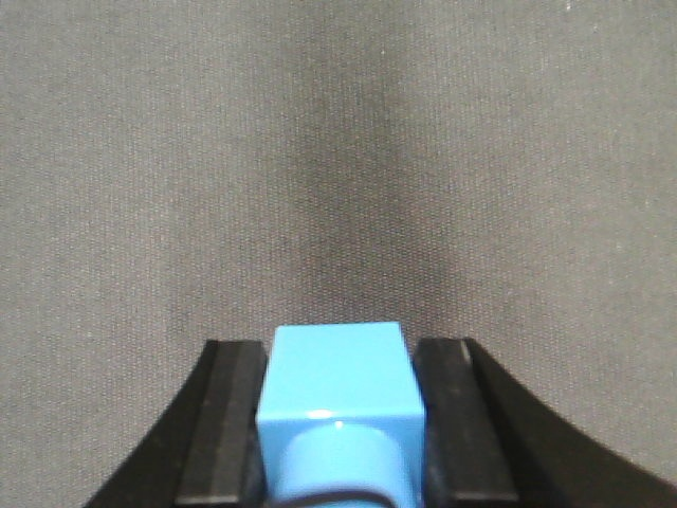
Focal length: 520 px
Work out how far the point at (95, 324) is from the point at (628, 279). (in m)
0.253m

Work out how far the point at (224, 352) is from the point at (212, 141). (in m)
0.177m

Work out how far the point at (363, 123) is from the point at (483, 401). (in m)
0.187m

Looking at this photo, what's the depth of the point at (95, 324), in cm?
25.4cm

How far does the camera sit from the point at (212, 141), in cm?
25.8cm

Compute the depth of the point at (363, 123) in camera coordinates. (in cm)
25.5cm

